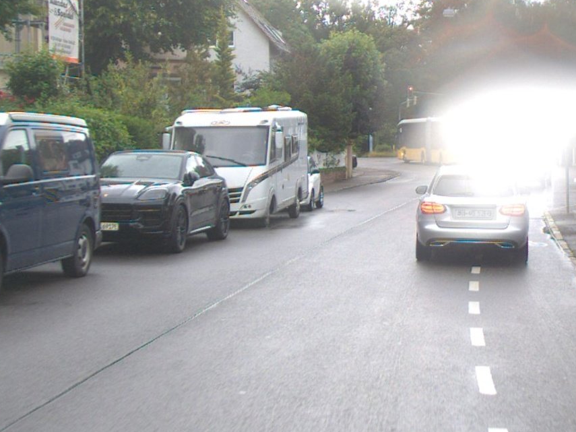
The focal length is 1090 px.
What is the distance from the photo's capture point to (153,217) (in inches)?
702

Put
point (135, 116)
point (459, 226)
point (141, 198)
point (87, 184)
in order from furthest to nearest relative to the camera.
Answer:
1. point (135, 116)
2. point (141, 198)
3. point (459, 226)
4. point (87, 184)

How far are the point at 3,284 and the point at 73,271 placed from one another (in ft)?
8.33

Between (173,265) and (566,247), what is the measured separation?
7186mm

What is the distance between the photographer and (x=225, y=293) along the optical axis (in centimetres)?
1296

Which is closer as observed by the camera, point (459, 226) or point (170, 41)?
point (459, 226)

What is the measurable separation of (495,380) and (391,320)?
304cm

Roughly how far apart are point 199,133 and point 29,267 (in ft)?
40.7

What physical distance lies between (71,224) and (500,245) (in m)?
6.03

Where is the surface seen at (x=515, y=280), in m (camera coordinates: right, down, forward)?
(3.16, 0.85, 14.93)

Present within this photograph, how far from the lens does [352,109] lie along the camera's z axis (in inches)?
2116

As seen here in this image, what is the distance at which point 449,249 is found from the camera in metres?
16.5

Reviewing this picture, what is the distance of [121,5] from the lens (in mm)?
40899

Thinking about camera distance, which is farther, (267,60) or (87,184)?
(267,60)

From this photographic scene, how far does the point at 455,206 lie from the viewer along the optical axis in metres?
15.8

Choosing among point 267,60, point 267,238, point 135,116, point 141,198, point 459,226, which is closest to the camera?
point 459,226

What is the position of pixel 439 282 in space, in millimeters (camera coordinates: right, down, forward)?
(1964, 828, 14076)

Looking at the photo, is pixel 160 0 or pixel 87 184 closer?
pixel 87 184

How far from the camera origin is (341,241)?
67.1ft

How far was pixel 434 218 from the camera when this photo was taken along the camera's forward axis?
52.0 ft

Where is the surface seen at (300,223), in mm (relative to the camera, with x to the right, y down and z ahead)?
(287, 161, 25521)

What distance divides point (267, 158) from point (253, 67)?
36.4 metres

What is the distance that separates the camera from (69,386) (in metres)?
7.86
